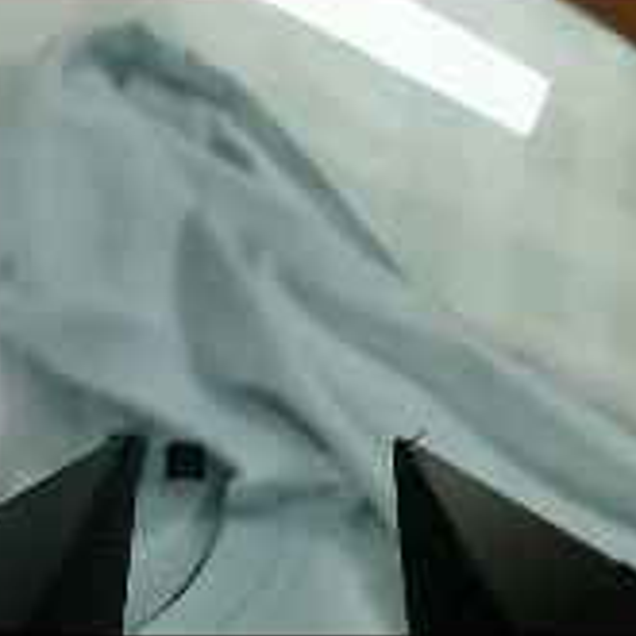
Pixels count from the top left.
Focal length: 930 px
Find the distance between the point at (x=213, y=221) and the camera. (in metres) 0.354
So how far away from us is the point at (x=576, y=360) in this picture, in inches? 18.6
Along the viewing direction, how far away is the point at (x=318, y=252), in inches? 15.1
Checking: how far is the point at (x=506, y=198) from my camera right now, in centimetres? 45.2
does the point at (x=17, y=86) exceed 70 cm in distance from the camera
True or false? false
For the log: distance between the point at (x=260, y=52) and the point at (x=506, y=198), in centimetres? 14.7
